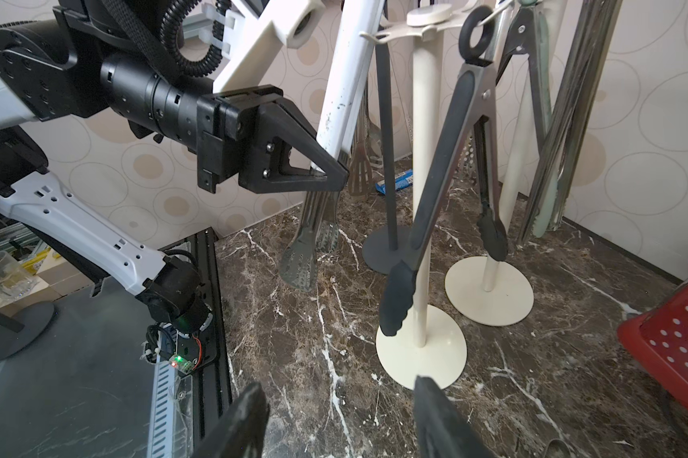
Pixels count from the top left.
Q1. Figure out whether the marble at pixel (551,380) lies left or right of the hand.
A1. Right, no doubt.

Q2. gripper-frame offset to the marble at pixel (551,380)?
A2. It's 0.289 metres right, 0.240 metres down and 0.190 metres forward in the gripper's frame.

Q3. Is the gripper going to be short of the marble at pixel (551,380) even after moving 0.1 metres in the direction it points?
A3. Yep

